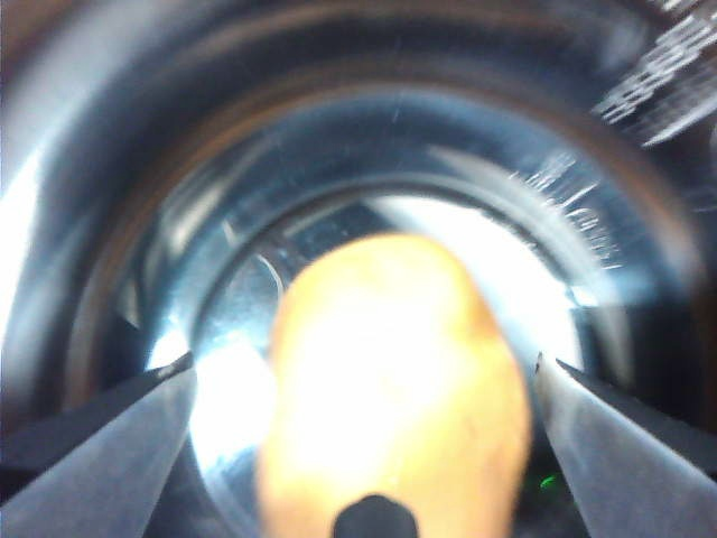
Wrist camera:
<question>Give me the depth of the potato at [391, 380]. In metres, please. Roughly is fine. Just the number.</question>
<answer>0.10</answer>
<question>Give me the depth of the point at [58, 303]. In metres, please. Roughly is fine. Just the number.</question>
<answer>0.13</answer>
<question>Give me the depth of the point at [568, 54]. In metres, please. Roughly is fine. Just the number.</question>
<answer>0.12</answer>
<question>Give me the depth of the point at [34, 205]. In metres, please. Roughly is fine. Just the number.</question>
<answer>0.12</answer>
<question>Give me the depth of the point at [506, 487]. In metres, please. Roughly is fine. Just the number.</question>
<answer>0.11</answer>
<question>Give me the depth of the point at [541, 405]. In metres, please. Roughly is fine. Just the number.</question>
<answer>0.11</answer>
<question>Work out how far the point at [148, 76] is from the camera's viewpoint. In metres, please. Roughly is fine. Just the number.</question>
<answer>0.12</answer>
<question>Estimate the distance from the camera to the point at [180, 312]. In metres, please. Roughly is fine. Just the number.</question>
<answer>0.16</answer>
